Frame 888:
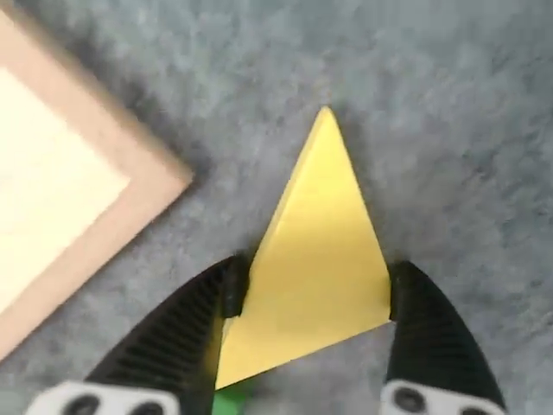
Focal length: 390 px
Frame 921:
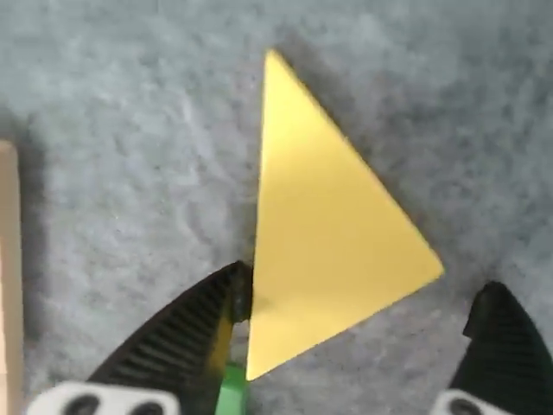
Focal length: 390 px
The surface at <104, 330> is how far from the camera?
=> 0.126 m.
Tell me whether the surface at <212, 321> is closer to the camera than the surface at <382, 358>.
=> Yes.
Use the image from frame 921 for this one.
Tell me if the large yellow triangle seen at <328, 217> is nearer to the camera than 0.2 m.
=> Yes.
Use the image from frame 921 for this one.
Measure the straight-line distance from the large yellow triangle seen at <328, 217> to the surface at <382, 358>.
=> 0.056 m.
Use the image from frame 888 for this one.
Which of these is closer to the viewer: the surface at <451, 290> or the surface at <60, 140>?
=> The surface at <60, 140>.
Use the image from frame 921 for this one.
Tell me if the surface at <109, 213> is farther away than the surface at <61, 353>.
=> No.
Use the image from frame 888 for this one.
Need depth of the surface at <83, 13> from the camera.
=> 0.085 m.
